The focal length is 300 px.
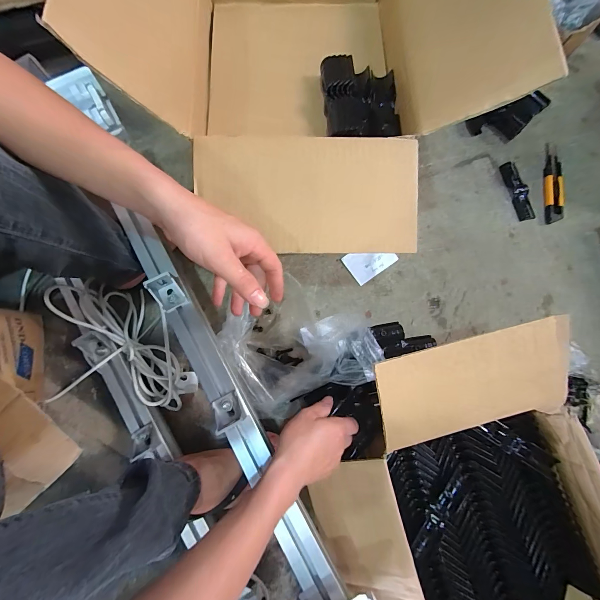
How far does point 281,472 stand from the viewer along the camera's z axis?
33.6 cm

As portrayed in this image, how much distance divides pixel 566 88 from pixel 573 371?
0.666 m

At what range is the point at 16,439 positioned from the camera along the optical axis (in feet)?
1.384

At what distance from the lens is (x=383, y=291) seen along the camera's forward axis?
596 mm

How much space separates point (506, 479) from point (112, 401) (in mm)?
652

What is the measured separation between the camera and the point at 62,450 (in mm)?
430

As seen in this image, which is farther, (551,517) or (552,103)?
(552,103)

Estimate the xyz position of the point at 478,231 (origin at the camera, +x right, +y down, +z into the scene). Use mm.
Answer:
(369, -142, 626)

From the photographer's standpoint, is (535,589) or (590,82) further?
(590,82)

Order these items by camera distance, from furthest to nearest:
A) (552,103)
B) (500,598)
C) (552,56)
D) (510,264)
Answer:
1. (552,103)
2. (510,264)
3. (500,598)
4. (552,56)

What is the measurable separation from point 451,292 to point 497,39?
38.8 cm

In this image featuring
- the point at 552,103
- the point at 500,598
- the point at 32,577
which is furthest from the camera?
the point at 552,103

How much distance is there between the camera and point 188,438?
0.535 meters

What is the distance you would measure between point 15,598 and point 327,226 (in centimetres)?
36.4

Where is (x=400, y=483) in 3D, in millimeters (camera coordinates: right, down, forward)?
(151, 276, 454)

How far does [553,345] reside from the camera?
39.6 centimetres

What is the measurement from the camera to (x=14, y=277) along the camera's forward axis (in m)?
0.580

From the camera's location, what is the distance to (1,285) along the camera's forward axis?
58.0 cm

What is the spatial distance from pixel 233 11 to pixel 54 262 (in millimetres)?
471

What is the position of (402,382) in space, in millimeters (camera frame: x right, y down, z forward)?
(129, 104, 380)

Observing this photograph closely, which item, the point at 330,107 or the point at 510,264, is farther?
the point at 510,264

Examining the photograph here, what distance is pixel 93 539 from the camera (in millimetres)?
237

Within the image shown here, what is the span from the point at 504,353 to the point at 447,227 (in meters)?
0.323
